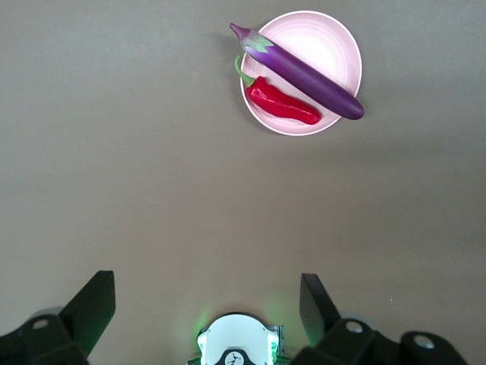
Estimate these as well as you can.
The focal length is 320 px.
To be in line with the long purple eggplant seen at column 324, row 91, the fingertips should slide 6in to the right.
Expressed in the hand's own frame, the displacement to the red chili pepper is 4in to the right, 6in up and 15in forward.
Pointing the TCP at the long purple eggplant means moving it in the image up.
